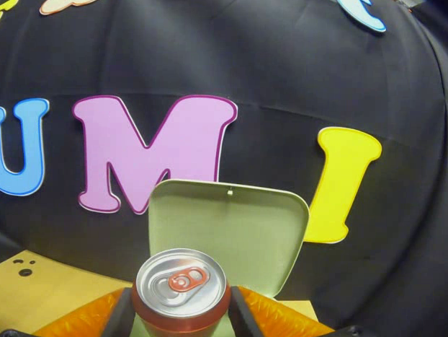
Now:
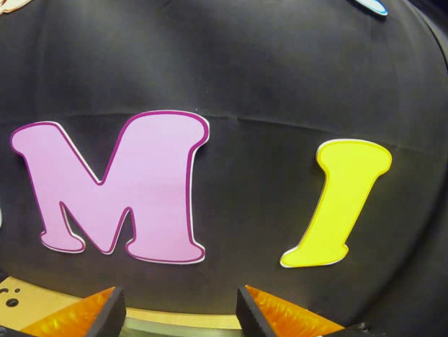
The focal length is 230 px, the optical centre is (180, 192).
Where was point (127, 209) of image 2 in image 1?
[166, 171]
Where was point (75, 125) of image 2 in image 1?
[131, 101]
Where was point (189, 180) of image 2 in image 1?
[219, 149]
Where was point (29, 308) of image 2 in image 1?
[42, 278]
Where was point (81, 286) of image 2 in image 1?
[102, 252]
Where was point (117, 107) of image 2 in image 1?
[167, 89]
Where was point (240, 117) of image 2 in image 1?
[260, 105]
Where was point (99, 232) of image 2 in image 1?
[136, 192]
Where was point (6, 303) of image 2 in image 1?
[19, 272]
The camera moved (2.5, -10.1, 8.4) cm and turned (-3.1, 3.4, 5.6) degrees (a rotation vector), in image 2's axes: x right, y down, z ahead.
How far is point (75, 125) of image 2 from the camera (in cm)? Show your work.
In image 1: (131, 101)
Lens distortion: too large to triangulate
Depth by eye ~ 32.5 cm
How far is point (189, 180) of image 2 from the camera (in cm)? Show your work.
In image 1: (219, 149)
Lens distortion: too large to triangulate
Depth by eye ~ 34.5 cm
